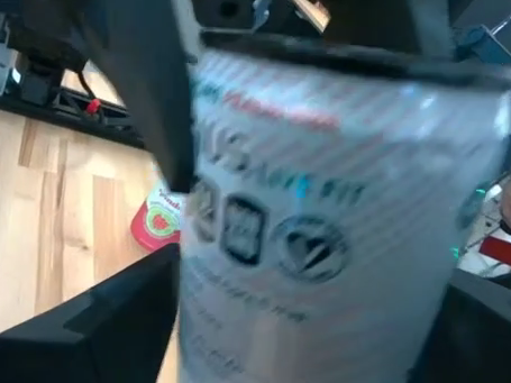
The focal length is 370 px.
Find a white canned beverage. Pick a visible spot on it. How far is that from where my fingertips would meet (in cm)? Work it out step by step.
Where the fingertips would meet: at (288, 260), depth ≈ 11.0 cm
White canned beverage: at (349, 136), depth ≈ 4.6 cm
Ahead = object depth - fingertip depth = 4.6 - 11.0 = -6.4 cm
Right of the fingertips ≈ 0.2 cm
Down from the fingertips ≈ -2.7 cm
Straight-line distance = √(ahead² + right² + down²) = √((-6.4)² + 0.2² + (-2.7)²) = 6.9 cm
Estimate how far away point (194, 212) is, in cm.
6.5
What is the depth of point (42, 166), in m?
0.457
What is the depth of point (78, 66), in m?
0.483
